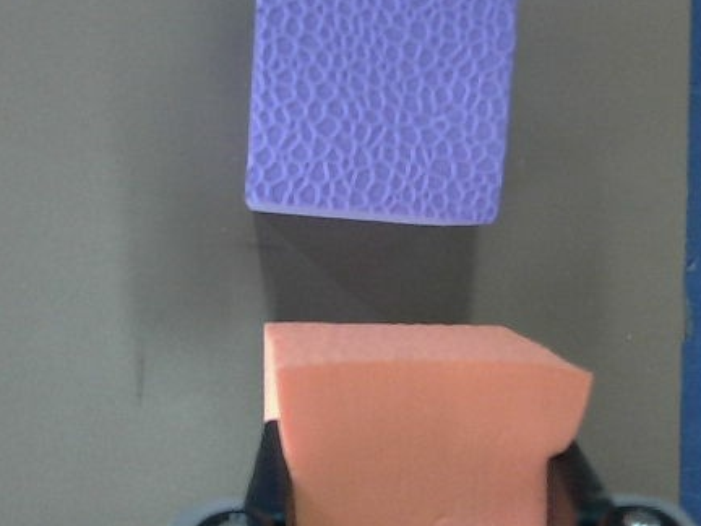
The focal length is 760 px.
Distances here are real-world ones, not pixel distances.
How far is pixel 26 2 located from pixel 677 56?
201mm

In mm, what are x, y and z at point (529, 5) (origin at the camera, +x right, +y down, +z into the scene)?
(56, -81, 238)

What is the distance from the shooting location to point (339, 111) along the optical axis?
0.563 ft

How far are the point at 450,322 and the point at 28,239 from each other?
130mm

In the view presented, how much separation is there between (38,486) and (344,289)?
0.11 m

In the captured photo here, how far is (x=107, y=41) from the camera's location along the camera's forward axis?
0.737ft

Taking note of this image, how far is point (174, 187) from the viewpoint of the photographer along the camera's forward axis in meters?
0.23

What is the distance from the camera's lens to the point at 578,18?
24.0 centimetres

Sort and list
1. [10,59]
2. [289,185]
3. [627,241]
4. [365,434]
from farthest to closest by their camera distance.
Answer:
[627,241], [10,59], [289,185], [365,434]

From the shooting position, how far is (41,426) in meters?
0.23

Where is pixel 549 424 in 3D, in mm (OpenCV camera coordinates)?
(37, 30, 138)

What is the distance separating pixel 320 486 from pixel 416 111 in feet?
0.28

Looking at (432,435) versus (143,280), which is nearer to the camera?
(432,435)

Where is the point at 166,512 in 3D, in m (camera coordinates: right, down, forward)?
(-0.057, 0.077, 0.235)

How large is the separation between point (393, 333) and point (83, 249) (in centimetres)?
10.6

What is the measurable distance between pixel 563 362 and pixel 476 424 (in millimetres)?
22

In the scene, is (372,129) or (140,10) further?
(140,10)

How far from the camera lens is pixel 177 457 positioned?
9.22 inches

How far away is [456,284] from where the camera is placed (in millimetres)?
241

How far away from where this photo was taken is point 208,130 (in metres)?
0.23

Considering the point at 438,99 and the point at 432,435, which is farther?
the point at 438,99

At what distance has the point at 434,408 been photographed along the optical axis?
0.14 metres

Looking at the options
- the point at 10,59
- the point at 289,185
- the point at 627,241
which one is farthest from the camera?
the point at 627,241
